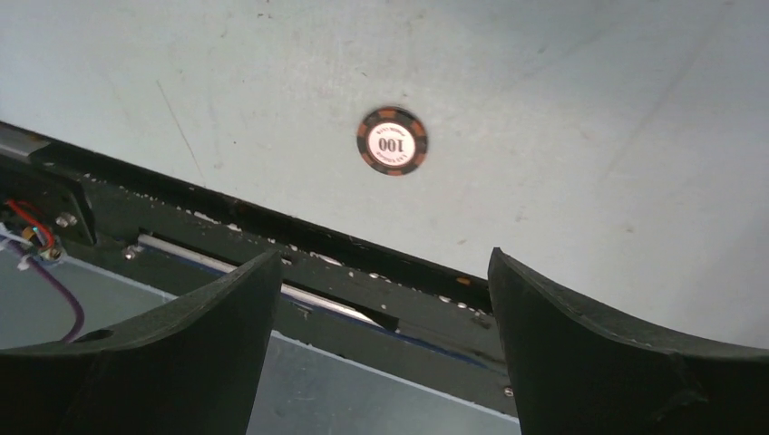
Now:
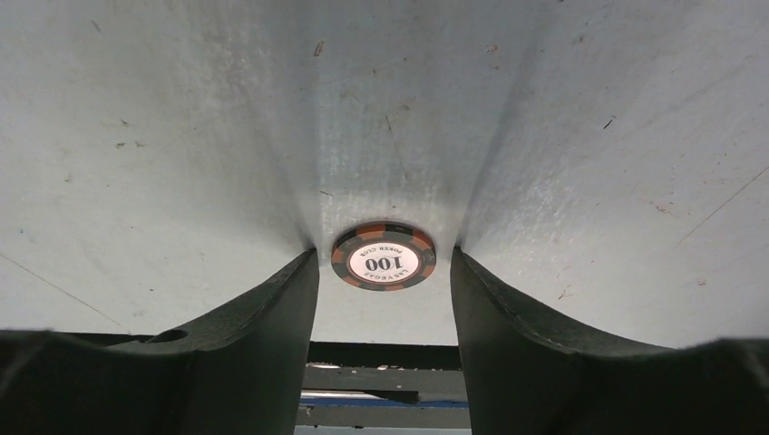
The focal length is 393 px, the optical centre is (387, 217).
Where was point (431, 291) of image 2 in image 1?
[420, 187]
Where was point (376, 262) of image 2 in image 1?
[386, 142]
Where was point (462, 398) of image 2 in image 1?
[435, 340]
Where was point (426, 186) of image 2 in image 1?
[427, 80]
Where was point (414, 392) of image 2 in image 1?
[396, 320]
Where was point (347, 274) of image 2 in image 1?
[365, 150]
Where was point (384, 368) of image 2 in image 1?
[375, 276]
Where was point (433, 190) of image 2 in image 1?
[430, 85]
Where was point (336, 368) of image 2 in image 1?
[338, 266]
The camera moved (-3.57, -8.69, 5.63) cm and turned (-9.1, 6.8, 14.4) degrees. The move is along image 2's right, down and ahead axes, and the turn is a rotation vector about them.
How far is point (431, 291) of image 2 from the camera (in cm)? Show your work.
Match in image 1: (420, 187)
Lens distortion: small
Without the rotation = (420, 187) rotated by (9.1, -6.8, -14.4) degrees = (357, 122)
Shift in y = 122 - 291 = -169 px
Pixels from centre = 122 - 217 = -95 px
Depth = (focal length · move down - pixels from centre · move ahead) / shift = (393 · (-8.69) - (-95) · 5.63) / (-169) = (-3415.17 - (-534.85)) / (-169) = -2880.32 / (-169) = 17.0 cm
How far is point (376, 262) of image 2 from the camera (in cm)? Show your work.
Match in image 1: (386, 142)
Lens distortion: small
Without the rotation = (386, 142) rotated by (9.1, -6.8, -14.4) degrees = (311, 83)
Shift in y = 83 - 262 = -179 px
Pixels from centre = 83 - 217 = -134 px
Depth = (focal length · move down - pixels from centre · move ahead) / shift = (393 · (-8.69) - (-134) · 5.63) / (-179) = (-3415.17 - (-754.42)) / (-179) = -2660.75 / (-179) = 14.9 cm
